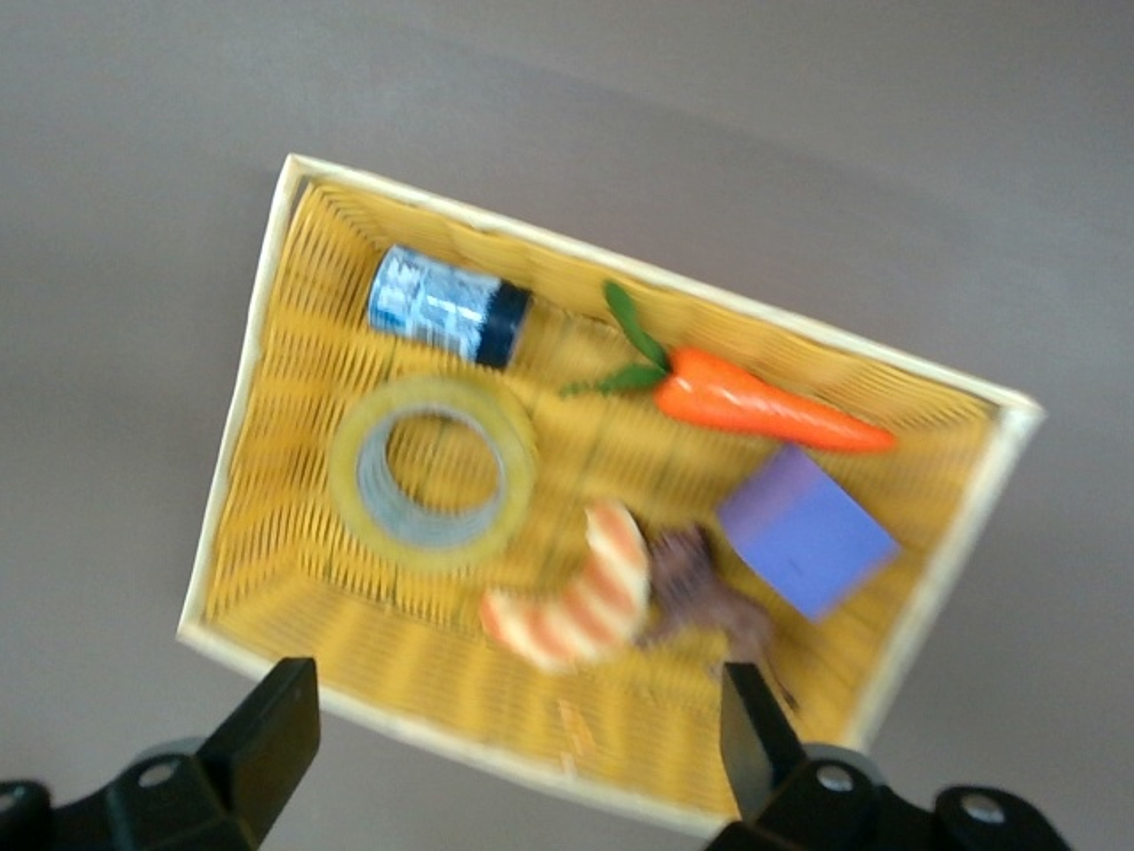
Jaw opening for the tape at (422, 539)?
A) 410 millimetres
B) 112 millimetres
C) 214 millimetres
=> B
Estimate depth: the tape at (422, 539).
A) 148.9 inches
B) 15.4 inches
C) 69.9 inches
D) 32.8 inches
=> B
